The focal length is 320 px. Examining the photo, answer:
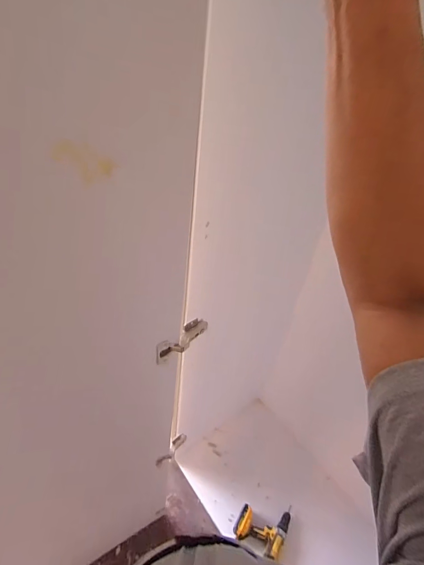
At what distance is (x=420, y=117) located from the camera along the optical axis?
0.670ft

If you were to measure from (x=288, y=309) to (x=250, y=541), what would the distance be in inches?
42.50

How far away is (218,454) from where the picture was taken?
165.2 centimetres

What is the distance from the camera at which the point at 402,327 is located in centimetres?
23.4

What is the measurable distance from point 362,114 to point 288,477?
175.0 centimetres

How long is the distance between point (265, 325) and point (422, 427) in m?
1.67

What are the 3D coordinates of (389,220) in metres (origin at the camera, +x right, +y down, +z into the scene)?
(0.122, -0.043, 0.221)

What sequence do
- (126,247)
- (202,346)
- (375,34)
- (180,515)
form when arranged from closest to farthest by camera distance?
(375,34), (126,247), (180,515), (202,346)

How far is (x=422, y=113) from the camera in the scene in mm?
204

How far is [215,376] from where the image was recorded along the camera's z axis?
183.8 centimetres

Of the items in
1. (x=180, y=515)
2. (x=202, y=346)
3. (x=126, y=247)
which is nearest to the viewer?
(x=126, y=247)

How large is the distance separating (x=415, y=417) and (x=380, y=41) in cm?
22.8

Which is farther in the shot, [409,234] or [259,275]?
[259,275]

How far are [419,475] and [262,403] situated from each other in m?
1.67

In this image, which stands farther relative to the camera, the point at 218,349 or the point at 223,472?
the point at 218,349

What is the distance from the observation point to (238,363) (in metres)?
1.85

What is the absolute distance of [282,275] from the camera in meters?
1.78

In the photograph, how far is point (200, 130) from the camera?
1.938ft

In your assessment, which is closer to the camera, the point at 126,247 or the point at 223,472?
the point at 126,247

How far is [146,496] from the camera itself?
1520 mm

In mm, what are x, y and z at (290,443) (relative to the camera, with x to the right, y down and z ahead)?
(397, 816, 1642)

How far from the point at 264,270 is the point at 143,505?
4.268 ft

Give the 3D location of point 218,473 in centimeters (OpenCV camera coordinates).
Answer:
(3.1, 93.4, 158.9)
